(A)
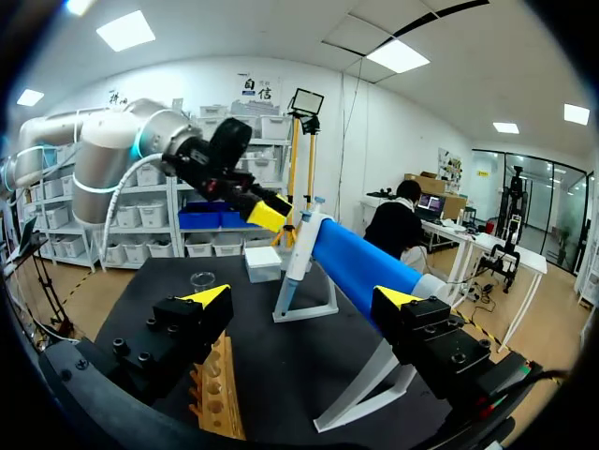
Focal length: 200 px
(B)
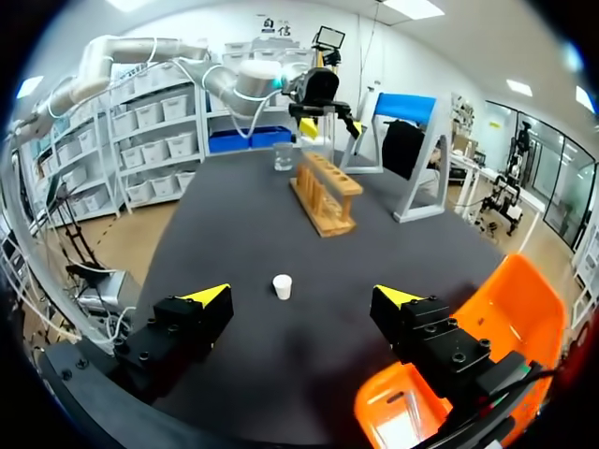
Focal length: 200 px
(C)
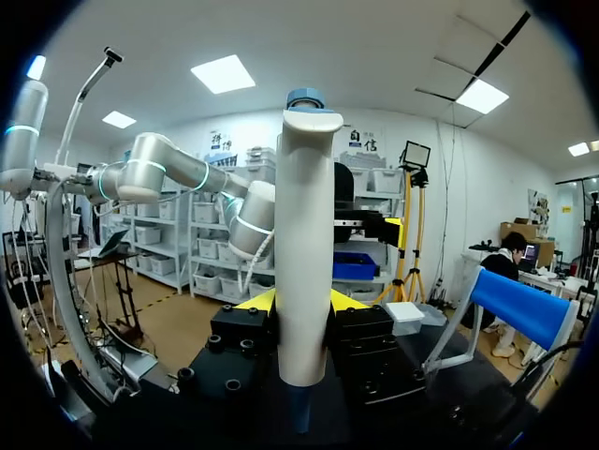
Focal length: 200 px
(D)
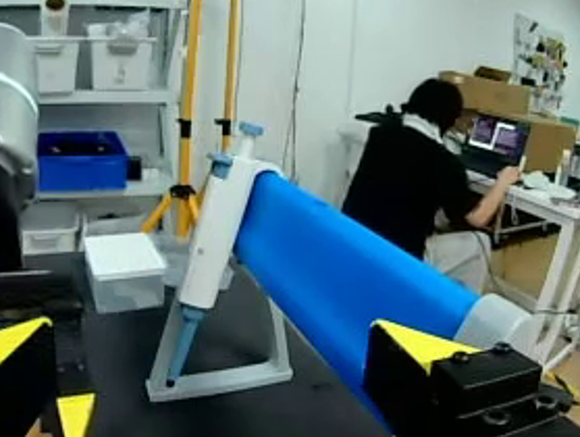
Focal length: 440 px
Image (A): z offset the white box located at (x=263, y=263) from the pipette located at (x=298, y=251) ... 260 mm
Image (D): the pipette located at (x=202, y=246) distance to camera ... 318 mm
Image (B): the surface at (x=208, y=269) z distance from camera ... 262 mm
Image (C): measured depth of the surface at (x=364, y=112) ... 2313 mm
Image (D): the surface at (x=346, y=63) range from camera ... 2775 mm
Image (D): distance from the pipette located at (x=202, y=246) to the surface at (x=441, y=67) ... 3383 mm
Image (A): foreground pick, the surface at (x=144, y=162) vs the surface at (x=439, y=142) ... The surface at (x=144, y=162)
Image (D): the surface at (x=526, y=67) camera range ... 3759 mm
